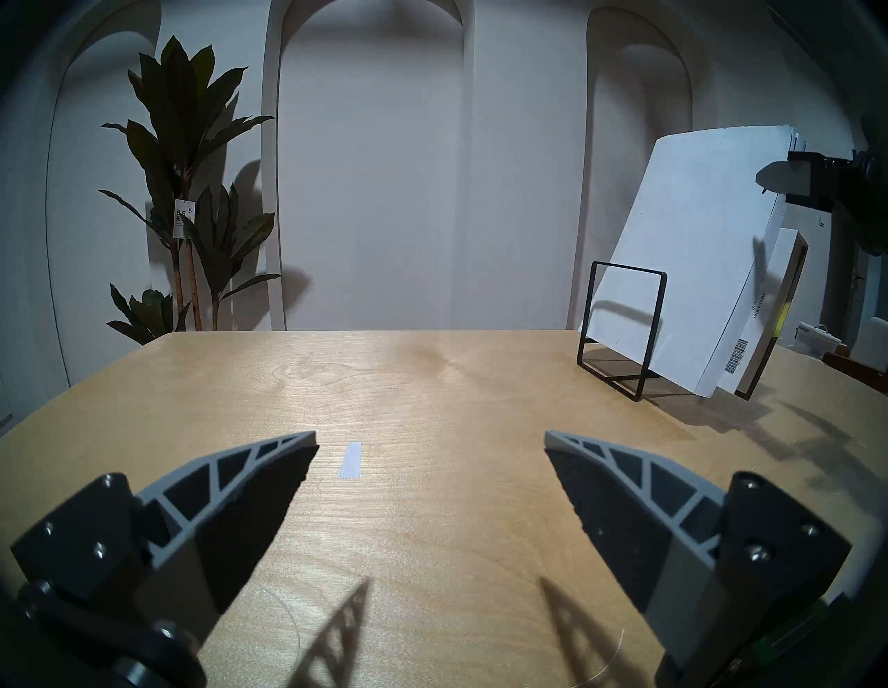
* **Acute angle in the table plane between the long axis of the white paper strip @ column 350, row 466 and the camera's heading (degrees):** 4 deg
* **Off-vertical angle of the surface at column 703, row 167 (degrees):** 18 deg
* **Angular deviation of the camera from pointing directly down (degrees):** 72 deg
